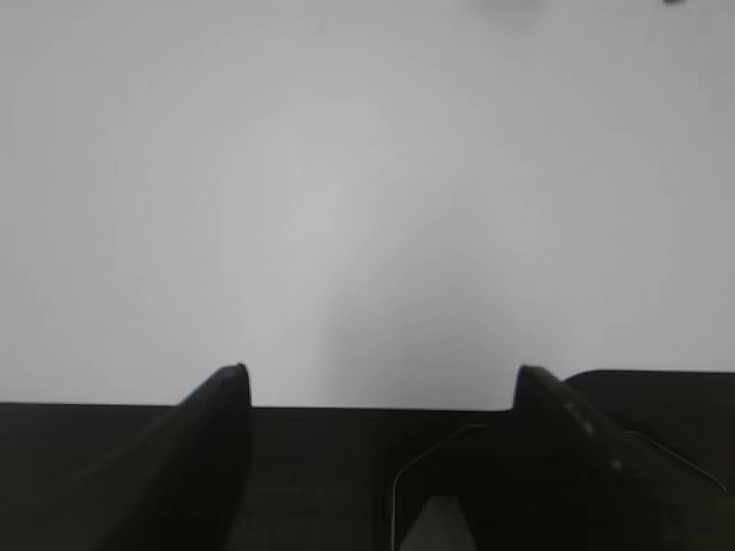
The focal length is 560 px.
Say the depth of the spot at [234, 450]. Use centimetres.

Approximately 10.8 centimetres.

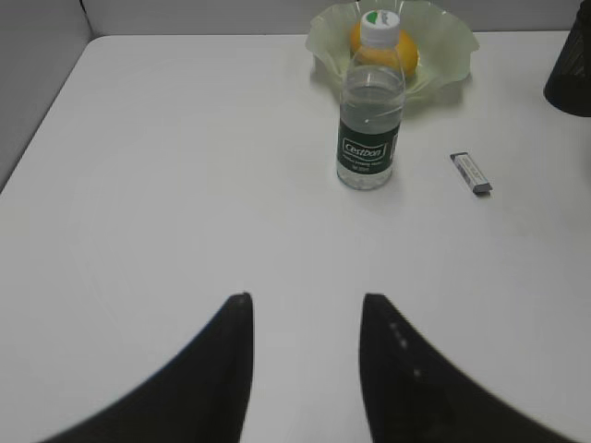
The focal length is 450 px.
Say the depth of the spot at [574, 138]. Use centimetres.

Approximately 52.4 centimetres.

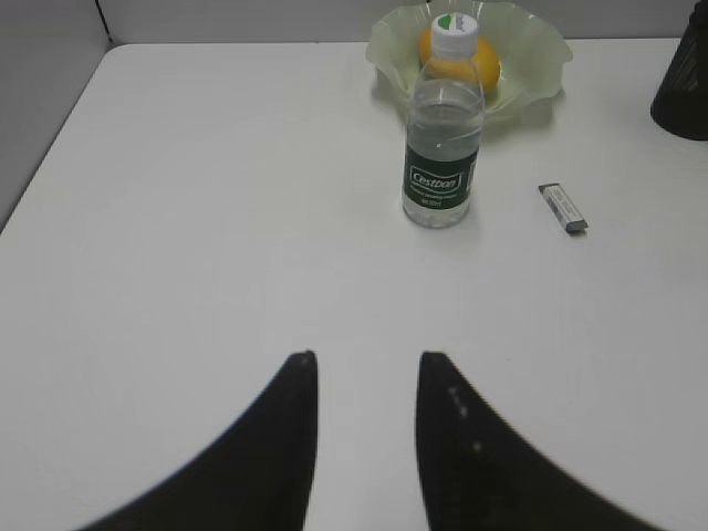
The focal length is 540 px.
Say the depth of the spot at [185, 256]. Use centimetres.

Approximately 45.6 centimetres.

